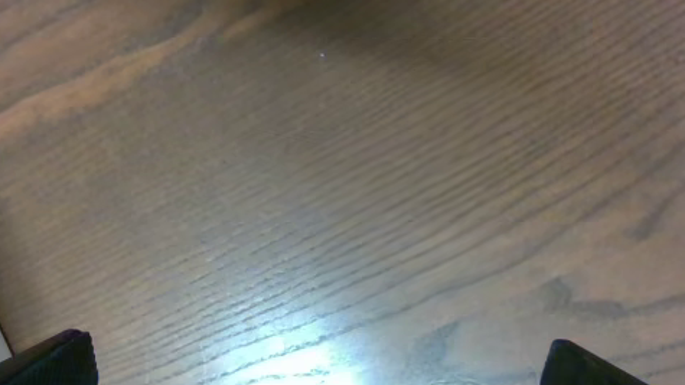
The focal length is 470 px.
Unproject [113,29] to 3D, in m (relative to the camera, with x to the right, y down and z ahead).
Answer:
(-0.116, -0.082, 0.229)

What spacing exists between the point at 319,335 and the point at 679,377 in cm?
18.8

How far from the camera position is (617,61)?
0.23m

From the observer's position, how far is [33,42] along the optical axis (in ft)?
0.75

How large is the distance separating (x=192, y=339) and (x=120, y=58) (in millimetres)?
151

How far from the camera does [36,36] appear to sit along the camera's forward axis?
22.9cm

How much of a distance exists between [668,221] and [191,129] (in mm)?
244

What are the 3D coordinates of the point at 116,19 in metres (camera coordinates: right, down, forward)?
(-0.114, -0.087, 0.229)

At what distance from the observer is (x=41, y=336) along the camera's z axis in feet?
0.80

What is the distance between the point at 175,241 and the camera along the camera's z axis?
0.788 ft

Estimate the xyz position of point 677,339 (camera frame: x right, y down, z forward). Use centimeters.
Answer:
(17.1, 7.6, 24.8)

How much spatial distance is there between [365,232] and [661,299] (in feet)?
0.51

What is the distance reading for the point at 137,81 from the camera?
0.761 feet

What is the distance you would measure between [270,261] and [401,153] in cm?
8.7

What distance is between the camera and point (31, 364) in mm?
75

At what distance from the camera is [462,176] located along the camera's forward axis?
0.783 feet

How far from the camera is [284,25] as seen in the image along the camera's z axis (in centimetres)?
23.0

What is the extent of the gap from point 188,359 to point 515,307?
17.5 centimetres
